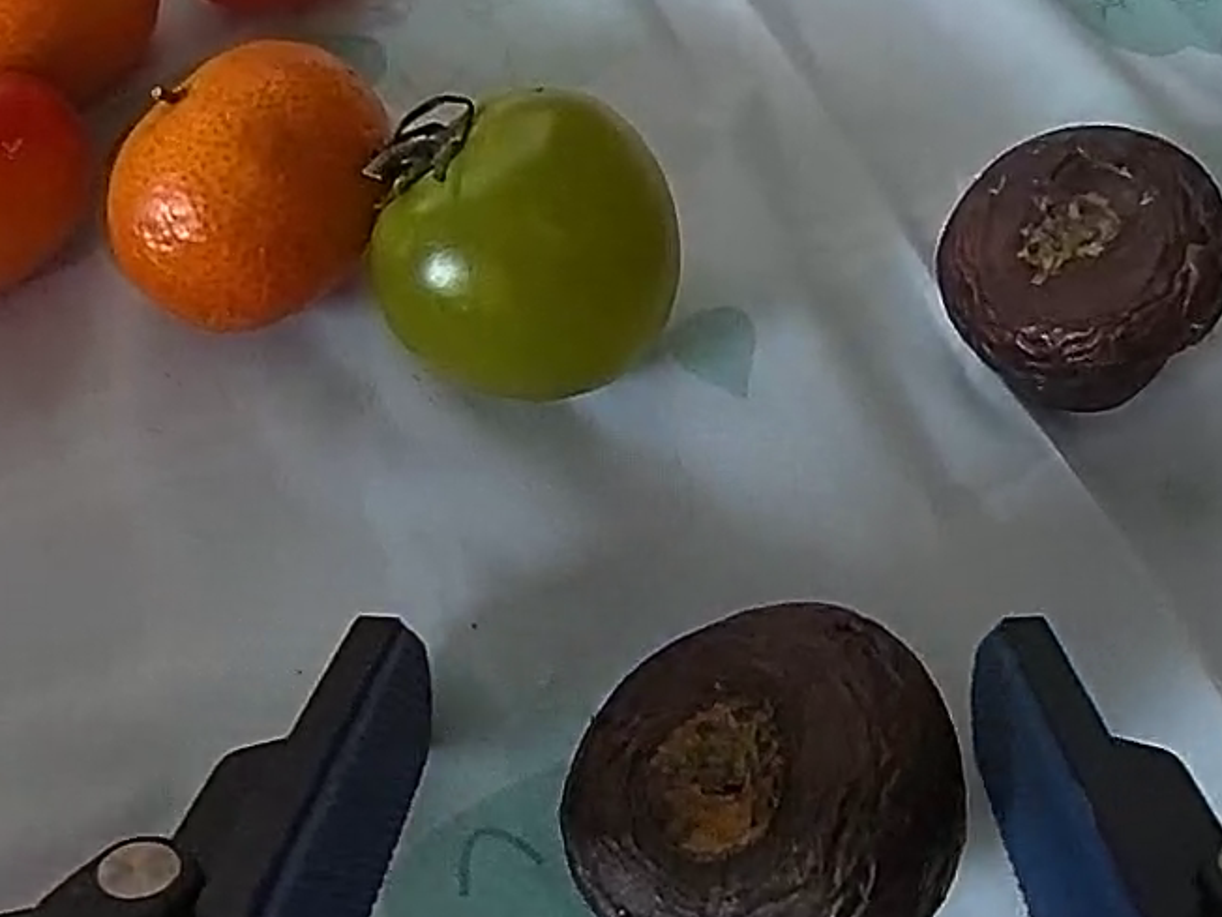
**Before the grasp: does the green tomato at (531, 242) fit within a 0.015 m grip aperture?**
no

**What's nearer the camera in this picture, the dark wrinkled fruit at (761, 818) or the green tomato at (531, 242)?**
the dark wrinkled fruit

